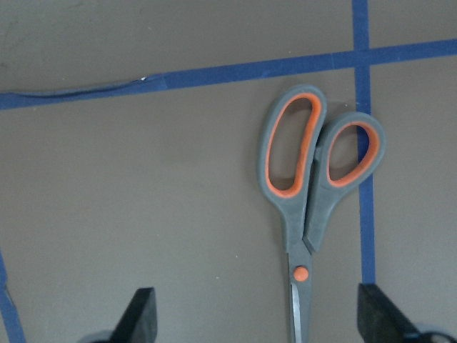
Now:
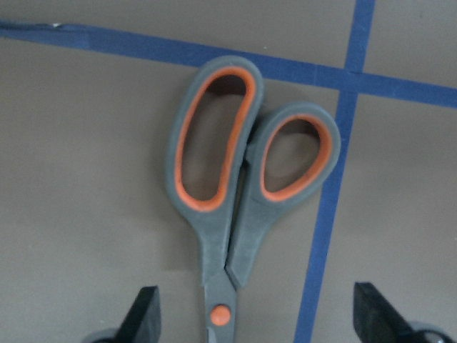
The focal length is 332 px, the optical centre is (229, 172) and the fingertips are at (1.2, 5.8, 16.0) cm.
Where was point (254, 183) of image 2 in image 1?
[322, 175]
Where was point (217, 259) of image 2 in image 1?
[297, 232]
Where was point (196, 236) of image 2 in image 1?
[282, 216]
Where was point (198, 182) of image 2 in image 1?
[280, 176]
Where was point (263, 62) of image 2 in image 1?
[291, 63]
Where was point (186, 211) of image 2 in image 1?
[274, 199]
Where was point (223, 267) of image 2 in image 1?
[301, 238]
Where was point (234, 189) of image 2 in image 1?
[308, 180]
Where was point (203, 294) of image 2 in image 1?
[288, 259]
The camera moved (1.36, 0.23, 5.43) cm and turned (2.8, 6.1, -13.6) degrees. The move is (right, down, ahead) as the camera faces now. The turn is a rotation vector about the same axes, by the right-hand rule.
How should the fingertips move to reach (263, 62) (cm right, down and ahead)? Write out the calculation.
Match in image 1: (291, 63)
Lens distortion: small
With the camera's turn undone = (291, 63) rotated by (-2.8, -6.1, 13.6) degrees = (276, 95)
Shift in y = 95 - 62 = 33 px
Pixels from centre = 95 - 172 = -77 px
Depth = (focal length * move down - pixels from centre * move ahead) / shift = (332 * 0.23 - (-77) * 5.43) / 33 = (76.36 - (-418.11)) / 33 = 494.47 / 33 = 15.0 cm
Right of the camera = (x - centre x) * depth / focal length = (263 - 229) * 15.0 / 332 = 1.5 cm
Down from the camera = (y - centre y) * depth / focal length = (62 - 172) * 15.0 / 332 = -5.0 cm
Offset = (right, down, depth) - fingertips = (1.5, -5.0, 15.0) - (1.2, 5.8, 16.0) = (0.3, -10.8, -1.0) cm
Between the fingers? no
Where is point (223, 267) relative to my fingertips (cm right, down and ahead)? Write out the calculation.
Match in image 1: (301, 238)
Lens distortion: small
With the camera's turn undone = (301, 238) rotated by (-2.8, -6.1, 13.6) degrees = (246, 265)
Shift in x = 246 - 223 = 23 px
Pixels from centre = 246 - 229 = 17 px
Depth = (focal length * move right - pixels from centre * move ahead) / shift = (332 * 1.36 - 17 * 5.43) / 23 = (451.52 - 92.31) / 23 = 359.21 / 23 = 15.6 cm
Right of the camera = (x - centre x) * depth / focal length = (223 - 229) * 15.6 / 332 = -0.3 cm
Down from the camera = (y - centre y) * depth / focal length = (267 - 172) * 15.6 / 332 = 4.5 cm
Offset = (right, down, depth) - fingertips = (-0.3, 4.5, 15.6) - (1.2, 5.8, 16.0) = (-1.5, -1.3, -0.4) cm
Between the fingers? maybe
